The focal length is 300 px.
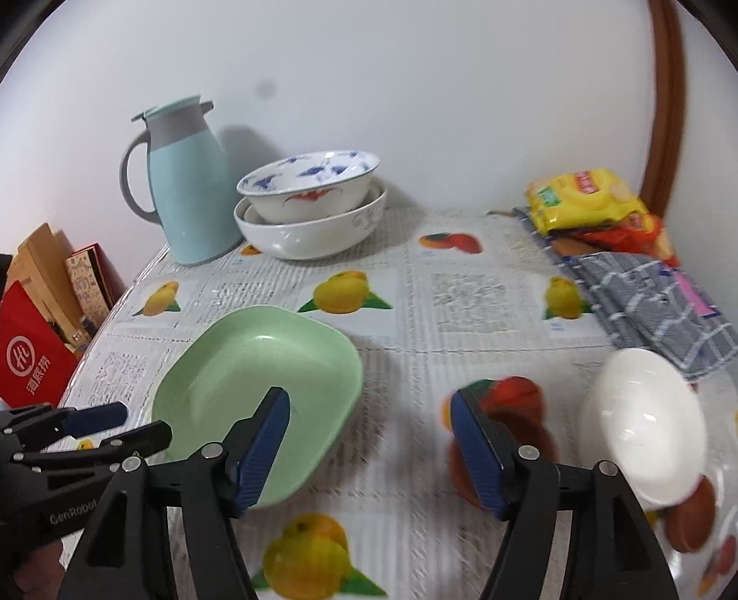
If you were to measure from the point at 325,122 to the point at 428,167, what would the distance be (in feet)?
0.58

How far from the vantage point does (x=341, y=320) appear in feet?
0.89

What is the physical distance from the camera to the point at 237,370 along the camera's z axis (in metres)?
0.22

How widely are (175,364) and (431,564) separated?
0.23 meters

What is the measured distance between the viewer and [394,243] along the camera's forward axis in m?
0.38

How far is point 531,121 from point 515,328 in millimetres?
369

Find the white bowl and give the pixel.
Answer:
[644, 422]

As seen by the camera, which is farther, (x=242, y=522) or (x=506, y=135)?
(x=506, y=135)

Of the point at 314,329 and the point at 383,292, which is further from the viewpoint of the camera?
the point at 383,292

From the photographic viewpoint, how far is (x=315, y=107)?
377mm

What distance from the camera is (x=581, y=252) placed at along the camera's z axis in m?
0.34

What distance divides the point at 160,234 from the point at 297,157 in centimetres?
34.6

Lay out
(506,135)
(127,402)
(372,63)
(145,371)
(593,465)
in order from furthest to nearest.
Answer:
(506,135) → (372,63) → (145,371) → (127,402) → (593,465)

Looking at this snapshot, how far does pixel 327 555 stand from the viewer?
125 millimetres

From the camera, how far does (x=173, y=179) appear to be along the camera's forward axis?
301 millimetres

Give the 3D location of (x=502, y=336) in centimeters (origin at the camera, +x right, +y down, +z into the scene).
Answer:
(12.2, 3.2, 25.0)

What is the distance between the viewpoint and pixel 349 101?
1.225 feet

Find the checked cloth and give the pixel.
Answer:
(652, 302)

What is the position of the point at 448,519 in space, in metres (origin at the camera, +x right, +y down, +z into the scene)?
(0.049, 0.134, 0.140)
